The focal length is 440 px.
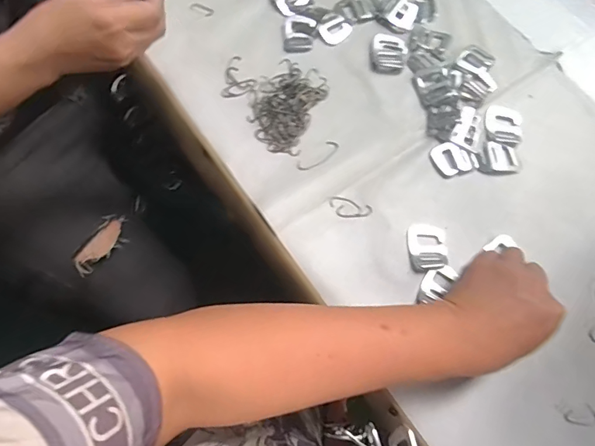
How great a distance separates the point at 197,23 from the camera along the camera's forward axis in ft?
1.671

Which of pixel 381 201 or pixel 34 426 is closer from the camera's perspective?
pixel 34 426

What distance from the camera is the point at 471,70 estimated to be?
48.4cm

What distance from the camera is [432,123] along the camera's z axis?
464 millimetres

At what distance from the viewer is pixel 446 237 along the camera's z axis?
0.430 metres

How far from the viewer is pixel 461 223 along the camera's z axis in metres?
0.436

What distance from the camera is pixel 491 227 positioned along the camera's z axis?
0.434 m

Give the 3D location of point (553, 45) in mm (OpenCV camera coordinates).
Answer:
(295, -205, 502)

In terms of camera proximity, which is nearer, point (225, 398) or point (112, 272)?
point (225, 398)

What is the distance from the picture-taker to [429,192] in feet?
1.462

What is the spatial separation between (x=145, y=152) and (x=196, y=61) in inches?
9.74

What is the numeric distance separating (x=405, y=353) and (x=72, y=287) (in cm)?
45.3

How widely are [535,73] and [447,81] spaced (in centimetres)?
10.1

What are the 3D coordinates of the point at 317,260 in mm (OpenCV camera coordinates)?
(19, 36, 420)

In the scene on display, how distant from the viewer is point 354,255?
1.395ft

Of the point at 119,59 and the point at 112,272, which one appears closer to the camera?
the point at 119,59

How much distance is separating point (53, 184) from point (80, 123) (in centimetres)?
8.8

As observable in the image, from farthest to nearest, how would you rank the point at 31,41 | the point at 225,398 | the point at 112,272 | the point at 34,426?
the point at 112,272, the point at 31,41, the point at 225,398, the point at 34,426

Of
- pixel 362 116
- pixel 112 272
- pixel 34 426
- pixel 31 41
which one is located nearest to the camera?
pixel 34 426

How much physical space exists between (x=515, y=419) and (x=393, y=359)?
0.161 metres

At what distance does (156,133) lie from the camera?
0.679 meters

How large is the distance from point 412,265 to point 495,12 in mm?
335

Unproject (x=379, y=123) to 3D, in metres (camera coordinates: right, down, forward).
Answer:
(0.087, -0.106, 0.468)
